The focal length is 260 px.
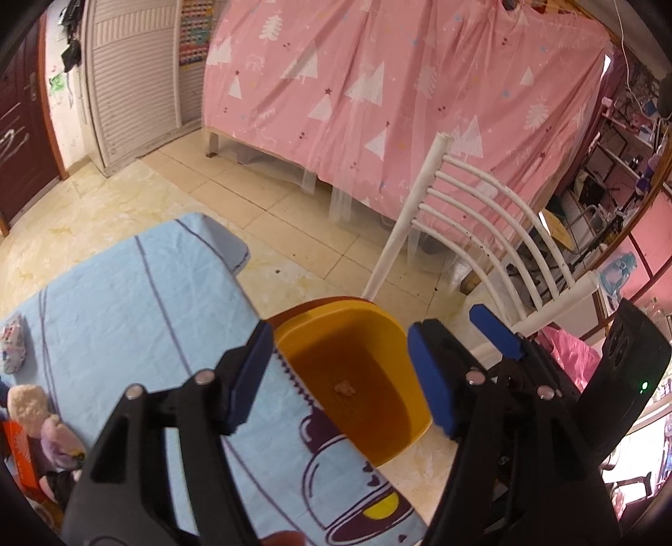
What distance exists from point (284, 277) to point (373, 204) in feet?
1.81

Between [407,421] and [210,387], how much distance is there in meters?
0.41

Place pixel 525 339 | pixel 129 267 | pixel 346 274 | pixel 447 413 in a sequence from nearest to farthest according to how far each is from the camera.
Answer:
pixel 447 413, pixel 525 339, pixel 129 267, pixel 346 274

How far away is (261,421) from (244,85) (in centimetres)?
157.9

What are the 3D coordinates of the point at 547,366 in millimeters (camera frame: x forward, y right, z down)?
(136, 155, 76)

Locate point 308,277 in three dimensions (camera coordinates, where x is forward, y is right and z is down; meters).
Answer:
(1.176, -0.146, 0.057)

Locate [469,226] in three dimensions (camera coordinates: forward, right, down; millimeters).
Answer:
(1061, 584, -177)

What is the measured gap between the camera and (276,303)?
1.06 m

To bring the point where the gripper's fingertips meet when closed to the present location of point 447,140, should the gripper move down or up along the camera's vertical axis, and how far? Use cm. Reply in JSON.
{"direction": "up", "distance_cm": 24.5}

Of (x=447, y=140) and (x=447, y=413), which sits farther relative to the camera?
(x=447, y=140)

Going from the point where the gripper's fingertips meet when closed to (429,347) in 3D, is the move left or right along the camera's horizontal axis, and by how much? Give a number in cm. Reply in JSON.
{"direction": "right", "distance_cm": 3.5}

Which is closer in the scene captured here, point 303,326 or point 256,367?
point 256,367

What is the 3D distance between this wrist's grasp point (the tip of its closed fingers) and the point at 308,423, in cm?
9.7

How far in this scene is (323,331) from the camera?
391 mm

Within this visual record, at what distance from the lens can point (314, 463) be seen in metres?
0.15

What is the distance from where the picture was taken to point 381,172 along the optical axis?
3.708 feet

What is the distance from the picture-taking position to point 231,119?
51.34 inches

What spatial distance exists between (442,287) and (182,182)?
1.70m

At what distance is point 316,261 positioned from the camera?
1.25m

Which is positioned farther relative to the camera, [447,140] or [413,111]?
[413,111]

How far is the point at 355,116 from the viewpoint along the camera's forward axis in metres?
1.06

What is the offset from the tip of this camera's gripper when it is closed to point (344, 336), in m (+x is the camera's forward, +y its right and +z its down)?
(0.301, 0.008, 0.087)

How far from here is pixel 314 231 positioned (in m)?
1.36

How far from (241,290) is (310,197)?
1.37 metres

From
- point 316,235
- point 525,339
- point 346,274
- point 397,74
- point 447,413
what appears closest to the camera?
point 447,413

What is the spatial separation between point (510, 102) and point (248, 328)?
1237mm

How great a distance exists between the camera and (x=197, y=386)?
67 mm
